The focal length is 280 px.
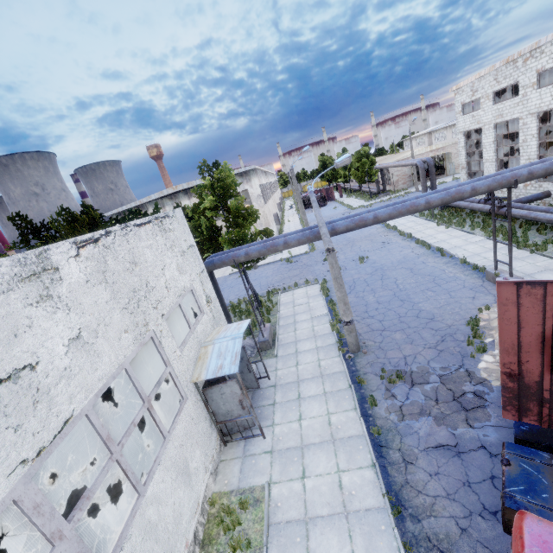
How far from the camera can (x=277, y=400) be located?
1092cm

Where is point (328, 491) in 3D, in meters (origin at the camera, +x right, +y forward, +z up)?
(1.39, 7.36, -5.72)

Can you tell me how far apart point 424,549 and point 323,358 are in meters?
7.08

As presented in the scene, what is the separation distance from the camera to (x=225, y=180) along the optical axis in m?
16.3

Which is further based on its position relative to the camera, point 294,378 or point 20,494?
point 294,378

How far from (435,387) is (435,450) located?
91.6 inches

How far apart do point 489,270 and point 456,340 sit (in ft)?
18.5

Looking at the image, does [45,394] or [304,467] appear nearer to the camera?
[45,394]

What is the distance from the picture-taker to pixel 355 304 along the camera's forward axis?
16.1 metres

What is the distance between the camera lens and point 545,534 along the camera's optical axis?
2.87 meters

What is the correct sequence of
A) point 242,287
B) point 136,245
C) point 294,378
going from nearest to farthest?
point 136,245
point 294,378
point 242,287

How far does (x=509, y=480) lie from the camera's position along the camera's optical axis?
5207mm

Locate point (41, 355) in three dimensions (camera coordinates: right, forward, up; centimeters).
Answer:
(-380, 448, -128)

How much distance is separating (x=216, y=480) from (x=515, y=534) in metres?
7.92

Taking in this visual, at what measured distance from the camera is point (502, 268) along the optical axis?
15.1m

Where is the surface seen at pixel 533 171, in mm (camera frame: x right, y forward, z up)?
(10452, 11242, 4269)

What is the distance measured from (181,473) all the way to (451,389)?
849 centimetres

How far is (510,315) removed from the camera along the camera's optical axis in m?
3.75

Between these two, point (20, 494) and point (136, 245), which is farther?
point (136, 245)

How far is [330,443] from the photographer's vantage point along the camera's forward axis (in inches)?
338

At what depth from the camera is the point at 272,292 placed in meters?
21.2

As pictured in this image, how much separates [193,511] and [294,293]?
569 inches

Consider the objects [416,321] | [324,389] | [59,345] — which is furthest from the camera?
[416,321]
